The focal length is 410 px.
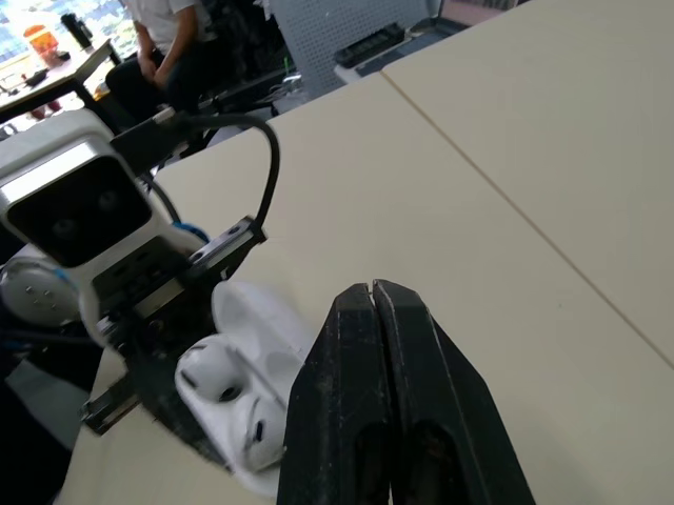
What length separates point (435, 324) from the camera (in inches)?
2.96

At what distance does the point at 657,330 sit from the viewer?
0.768 feet

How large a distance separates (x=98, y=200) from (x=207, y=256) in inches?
2.27

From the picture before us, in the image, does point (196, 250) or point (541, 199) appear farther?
point (541, 199)

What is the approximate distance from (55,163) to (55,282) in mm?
177

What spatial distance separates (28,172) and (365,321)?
132mm

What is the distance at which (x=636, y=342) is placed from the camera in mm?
234

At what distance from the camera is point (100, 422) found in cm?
16.3

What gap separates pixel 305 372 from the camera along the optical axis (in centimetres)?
6.9

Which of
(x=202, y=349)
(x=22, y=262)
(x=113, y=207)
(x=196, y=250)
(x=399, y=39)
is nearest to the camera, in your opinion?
(x=202, y=349)

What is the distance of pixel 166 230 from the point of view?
18.0 centimetres

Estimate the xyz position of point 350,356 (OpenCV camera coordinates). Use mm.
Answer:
(2, 16, 67)

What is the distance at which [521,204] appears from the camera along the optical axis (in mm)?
340

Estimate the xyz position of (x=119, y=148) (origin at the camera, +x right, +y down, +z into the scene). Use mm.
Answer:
(-81, -39, 151)

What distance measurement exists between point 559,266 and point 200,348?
0.859 ft

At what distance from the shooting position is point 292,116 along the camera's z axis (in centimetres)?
64.4

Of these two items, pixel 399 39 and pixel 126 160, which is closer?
pixel 126 160

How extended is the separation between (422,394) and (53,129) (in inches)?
6.17

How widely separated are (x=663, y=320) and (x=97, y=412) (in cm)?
29.9

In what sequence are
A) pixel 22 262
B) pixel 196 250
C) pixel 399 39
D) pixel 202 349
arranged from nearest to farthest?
pixel 202 349, pixel 196 250, pixel 22 262, pixel 399 39

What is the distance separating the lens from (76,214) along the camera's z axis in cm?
14.3

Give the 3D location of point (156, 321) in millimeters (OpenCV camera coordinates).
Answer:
(-80, 29, 180)

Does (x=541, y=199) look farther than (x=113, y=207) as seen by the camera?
Yes
